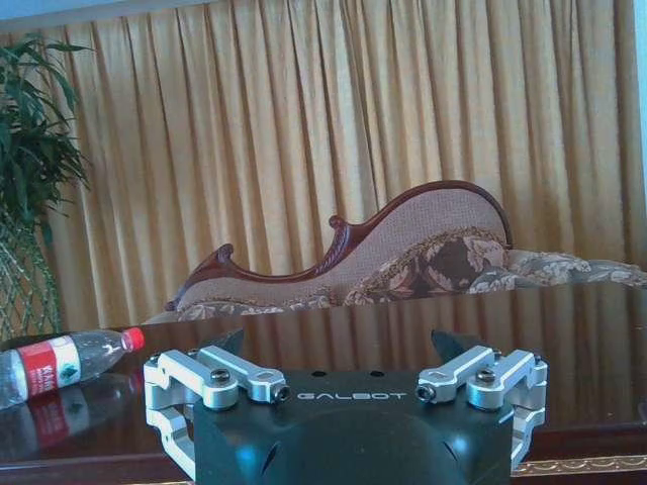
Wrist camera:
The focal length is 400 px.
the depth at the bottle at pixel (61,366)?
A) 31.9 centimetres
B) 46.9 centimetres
B) 46.9 centimetres
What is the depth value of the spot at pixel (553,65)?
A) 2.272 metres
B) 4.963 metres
A) 2.272 metres
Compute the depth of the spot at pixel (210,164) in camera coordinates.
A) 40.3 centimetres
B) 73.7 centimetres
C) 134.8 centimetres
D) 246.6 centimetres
D) 246.6 centimetres
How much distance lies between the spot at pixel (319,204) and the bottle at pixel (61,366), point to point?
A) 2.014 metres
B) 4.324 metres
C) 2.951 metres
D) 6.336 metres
A) 2.014 metres
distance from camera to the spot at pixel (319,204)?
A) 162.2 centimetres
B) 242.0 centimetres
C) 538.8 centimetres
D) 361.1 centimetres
B) 242.0 centimetres
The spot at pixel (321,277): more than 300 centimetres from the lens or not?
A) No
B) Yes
A) No
